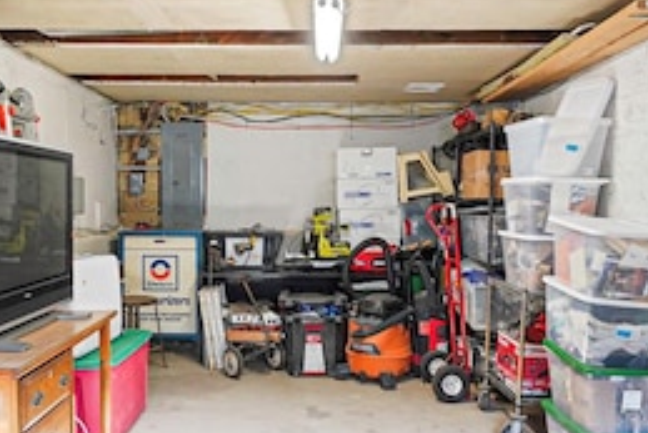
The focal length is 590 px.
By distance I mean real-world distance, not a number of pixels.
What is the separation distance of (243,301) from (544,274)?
8.86 ft

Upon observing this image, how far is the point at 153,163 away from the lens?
556 cm

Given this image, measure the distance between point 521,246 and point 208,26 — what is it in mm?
2191

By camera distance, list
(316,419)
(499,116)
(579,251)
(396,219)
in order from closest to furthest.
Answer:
(579,251), (316,419), (499,116), (396,219)

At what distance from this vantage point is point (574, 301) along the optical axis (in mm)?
2893

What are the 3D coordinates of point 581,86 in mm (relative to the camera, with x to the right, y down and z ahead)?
(1488, -761, 3523)

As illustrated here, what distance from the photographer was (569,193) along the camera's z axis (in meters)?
3.31

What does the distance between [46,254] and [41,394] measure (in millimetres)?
807

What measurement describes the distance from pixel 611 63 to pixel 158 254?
3.76m

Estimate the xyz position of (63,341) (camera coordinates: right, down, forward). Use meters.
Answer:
(-1.00, 0.47, 2.21)

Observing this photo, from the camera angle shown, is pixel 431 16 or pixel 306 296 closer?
pixel 431 16

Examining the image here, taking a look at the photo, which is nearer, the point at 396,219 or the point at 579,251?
the point at 579,251

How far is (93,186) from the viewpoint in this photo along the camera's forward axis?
488cm

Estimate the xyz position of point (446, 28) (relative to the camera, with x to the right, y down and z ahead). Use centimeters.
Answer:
(66, -103, 329)

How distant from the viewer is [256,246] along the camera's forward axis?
5241 mm

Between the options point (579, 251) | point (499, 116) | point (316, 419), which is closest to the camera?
point (579, 251)

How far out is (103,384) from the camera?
2932 millimetres

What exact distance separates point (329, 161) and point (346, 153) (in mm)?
317

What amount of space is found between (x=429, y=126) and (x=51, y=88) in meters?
3.38

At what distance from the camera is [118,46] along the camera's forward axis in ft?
11.6

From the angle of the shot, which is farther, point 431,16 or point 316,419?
point 316,419

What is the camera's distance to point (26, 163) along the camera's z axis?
7.99 feet

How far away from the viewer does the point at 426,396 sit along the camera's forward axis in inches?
164
